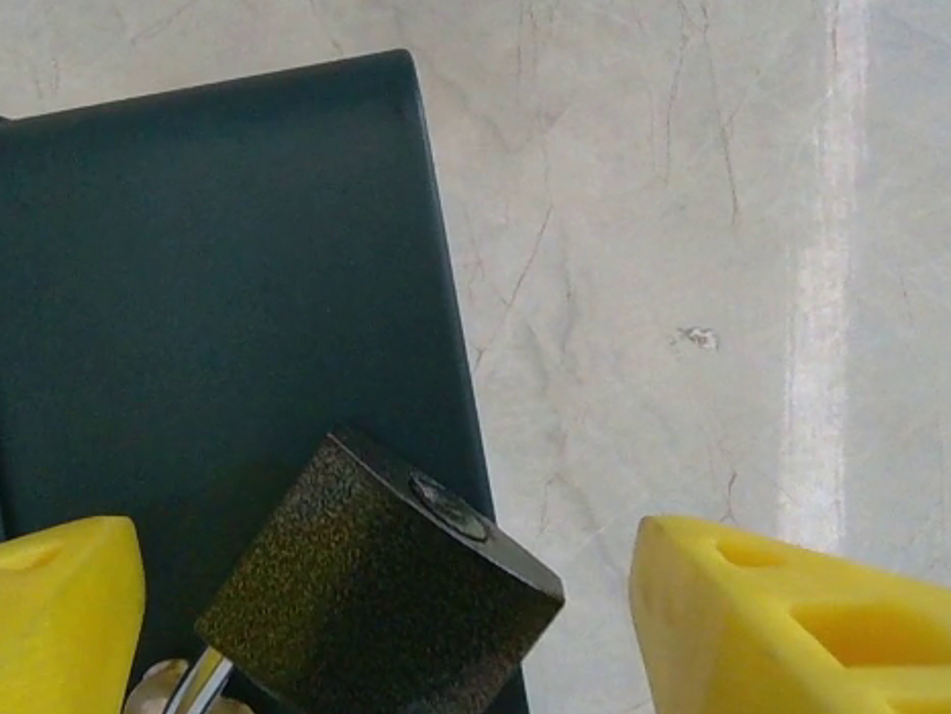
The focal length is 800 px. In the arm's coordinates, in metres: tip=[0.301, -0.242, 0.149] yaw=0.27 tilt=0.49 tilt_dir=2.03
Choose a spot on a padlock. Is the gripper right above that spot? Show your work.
Padlock: pixel (382, 592)
Where the gripper would land: (386, 560)
Offset right in the image: about 0.001 m
Offset up in the image: about 0.000 m
Image right, in the arm's axes = (cos(yaw), sin(yaw)) = (cos(0.27), sin(0.27)) = (0.964, 0.267)
Image up, in the arm's axes = (-sin(yaw), cos(yaw)) = (-0.267, 0.964)
Move = offset right * image right + offset up * image up = 0.001 * (0.964, 0.267) + 0.000 * (-0.267, 0.964) = (0.001, 0.000) m
Goal = tip + move = (0.301, -0.242) + (0.001, 0.000) = (0.302, -0.242) m
Length of the move = sqrt(0.001^2 + 0.000^2) = 0.001 m
Lined up (within 0.02 m)? 0.001 < 0.02, so yes
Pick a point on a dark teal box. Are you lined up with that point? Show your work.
Dark teal box: pixel (168, 296)
Where the gripper would land: (386, 560)
Offset right in the image: about -0.027 m
Offset up in the image: about 0.030 m
Image right, in the arm's axes = (cos(yaw), sin(yaw)) = (cos(0.27), sin(0.27)) = (0.964, 0.267)
Image up, in the arm's axes = (-sin(yaw), cos(yaw)) = (-0.267, 0.964)
Move = offset right * image right + offset up * image up = -0.027 * (0.964, 0.267) + 0.030 * (-0.267, 0.964) = (-0.034, 0.022) m
Goal = tip + move = (0.301, -0.242) + (-0.034, 0.022) = (0.267, -0.220) m
Length of the move = sqrt((-0.034)^2 + 0.022^2) = 0.040 m
Lined up (within 0.02 m)? 0.040 >= 0.02, so no
